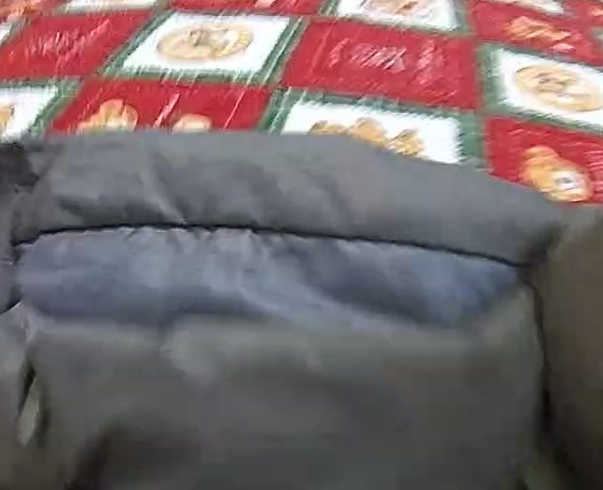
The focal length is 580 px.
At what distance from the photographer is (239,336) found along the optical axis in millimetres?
102

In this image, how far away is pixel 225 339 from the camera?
10.2 centimetres

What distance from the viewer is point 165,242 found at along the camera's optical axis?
0.114 metres

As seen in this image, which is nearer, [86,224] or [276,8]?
[86,224]

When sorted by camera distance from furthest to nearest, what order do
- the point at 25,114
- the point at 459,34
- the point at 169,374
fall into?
the point at 459,34 > the point at 25,114 > the point at 169,374

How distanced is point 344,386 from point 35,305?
0.214 feet

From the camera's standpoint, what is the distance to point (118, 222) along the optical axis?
0.117 metres

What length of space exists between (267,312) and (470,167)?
143 millimetres

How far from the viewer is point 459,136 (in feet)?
0.780

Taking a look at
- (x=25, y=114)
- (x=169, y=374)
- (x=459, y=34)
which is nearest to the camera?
(x=169, y=374)

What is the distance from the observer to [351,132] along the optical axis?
239 millimetres

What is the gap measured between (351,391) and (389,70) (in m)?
0.220

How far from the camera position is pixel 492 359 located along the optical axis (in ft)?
0.340

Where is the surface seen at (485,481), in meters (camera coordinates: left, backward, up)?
(-0.036, -0.099, -0.044)

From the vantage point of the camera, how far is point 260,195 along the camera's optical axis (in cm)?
11.8

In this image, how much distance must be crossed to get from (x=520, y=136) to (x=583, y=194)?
4.3 cm

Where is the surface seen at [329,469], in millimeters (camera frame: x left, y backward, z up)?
(-5, -96, -40)

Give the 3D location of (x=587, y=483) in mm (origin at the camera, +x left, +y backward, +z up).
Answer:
(-55, -92, -43)

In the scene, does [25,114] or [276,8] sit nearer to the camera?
[25,114]

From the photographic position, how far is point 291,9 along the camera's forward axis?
347mm

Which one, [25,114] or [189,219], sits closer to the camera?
[189,219]

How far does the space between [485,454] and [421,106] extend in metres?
0.189
